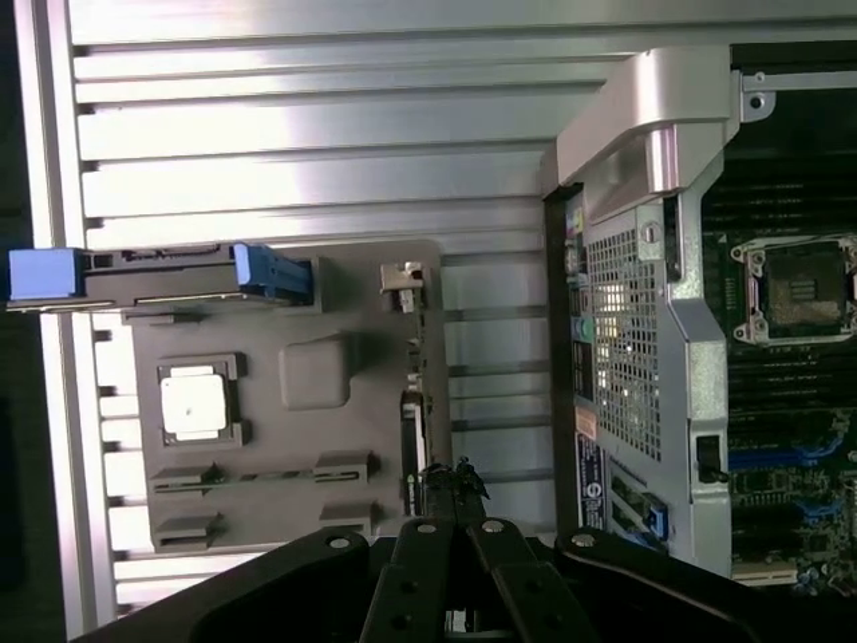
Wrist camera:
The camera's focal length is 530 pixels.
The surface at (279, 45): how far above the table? 0 mm.
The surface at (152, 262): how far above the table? 156 mm.
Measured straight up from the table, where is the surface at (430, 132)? 0 mm.
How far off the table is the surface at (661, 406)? 143 mm.
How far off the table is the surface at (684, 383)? 164 mm.
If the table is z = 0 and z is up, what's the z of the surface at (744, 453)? 18 mm.
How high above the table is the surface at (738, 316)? 18 mm.
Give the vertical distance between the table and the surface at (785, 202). 19 mm.
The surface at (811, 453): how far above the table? 27 mm.
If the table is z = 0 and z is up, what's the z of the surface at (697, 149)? 165 mm.
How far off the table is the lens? 378 mm.
